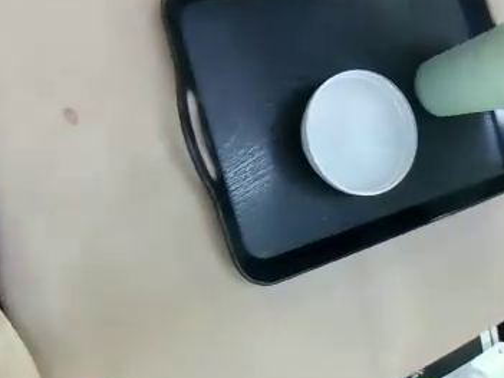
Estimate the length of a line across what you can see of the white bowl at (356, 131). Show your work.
Physical size ≈ 11.5 cm
Opposite edges: (316, 89), (404, 176)
Size in the image = √((404 - 316)² + (176 - 89)²) = 124 px
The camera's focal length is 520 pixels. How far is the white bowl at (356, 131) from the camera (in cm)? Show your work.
Depth = focal length × physical size / size in the image = 520 × 11.5 / 124 = 48.2 cm
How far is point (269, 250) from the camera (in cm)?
48.3
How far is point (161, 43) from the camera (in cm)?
43.2
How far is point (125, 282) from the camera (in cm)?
43.1
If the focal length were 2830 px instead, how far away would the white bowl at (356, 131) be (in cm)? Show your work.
Depth = focal length × physical size / size in the image = 2830 × 11.5 / 124 = 262.5 cm
